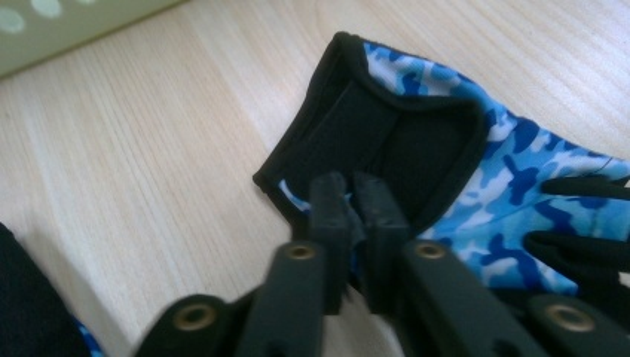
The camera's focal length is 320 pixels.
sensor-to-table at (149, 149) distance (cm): 13.0
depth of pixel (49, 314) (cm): 10.4
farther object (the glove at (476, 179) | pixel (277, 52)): pixel (277, 52)
